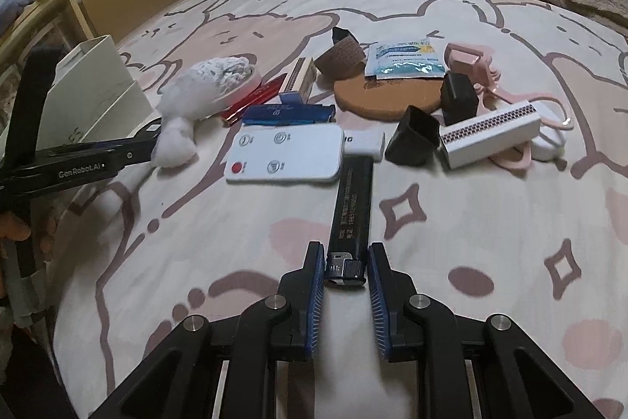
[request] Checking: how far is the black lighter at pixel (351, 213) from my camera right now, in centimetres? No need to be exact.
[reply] 14
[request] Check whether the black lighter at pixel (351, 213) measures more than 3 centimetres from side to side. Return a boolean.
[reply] false
